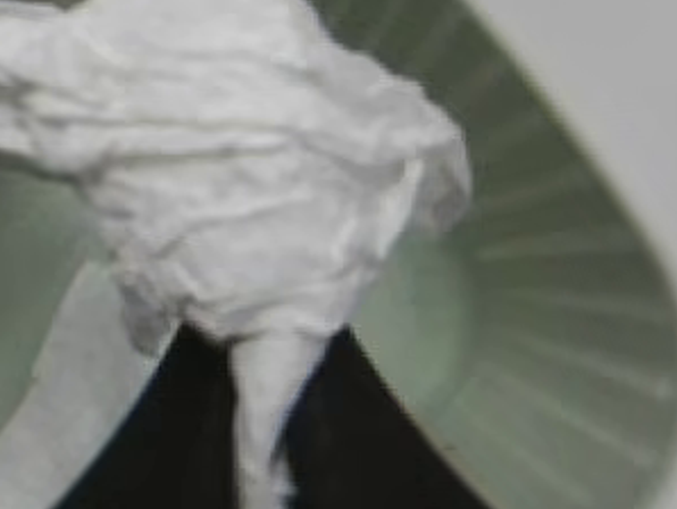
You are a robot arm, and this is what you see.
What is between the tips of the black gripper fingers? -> A crumpled white tissue
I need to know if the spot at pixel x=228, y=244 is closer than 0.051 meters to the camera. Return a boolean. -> False
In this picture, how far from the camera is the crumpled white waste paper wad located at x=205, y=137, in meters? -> 0.112 meters
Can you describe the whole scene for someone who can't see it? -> A blurry close-up shows two dark gripper fingers at a crumpled white tissue. Behind it is a greenish round container with ribbed sides, with a pale strip at the lower left and a light surface at the upper right.
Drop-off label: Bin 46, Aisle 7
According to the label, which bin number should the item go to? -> The item should go to bin 46.
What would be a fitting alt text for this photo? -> A black gripper holds a crumpled white tissue over a pale green, ribbed container.
